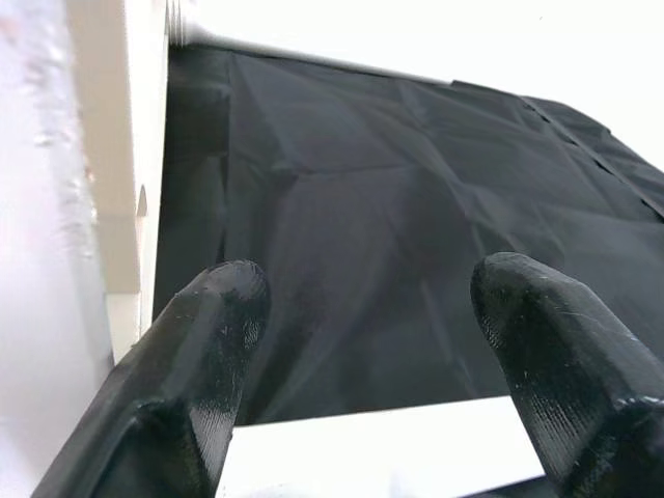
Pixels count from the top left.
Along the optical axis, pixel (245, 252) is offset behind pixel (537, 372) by 0.17 m.
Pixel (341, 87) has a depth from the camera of 0.51 m.
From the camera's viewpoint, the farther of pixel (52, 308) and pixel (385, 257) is pixel (385, 257).
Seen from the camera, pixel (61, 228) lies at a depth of 0.06 m.
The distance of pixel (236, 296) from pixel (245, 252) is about 0.17 m.
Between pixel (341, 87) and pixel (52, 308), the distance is 0.48 m.
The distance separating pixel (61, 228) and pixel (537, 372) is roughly 0.08 m.
